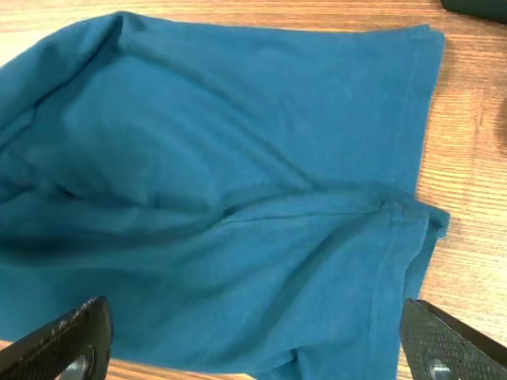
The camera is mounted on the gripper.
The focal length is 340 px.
If the hand keeps moving straight where it points, how far until the fingertips are level with the blue fabric seen at (174, 164)? Report lengths in centimetres. -> 21.6 centimeters
Relative to my gripper, is the blue fabric seen at (174, 164) on the left or the right? -> left
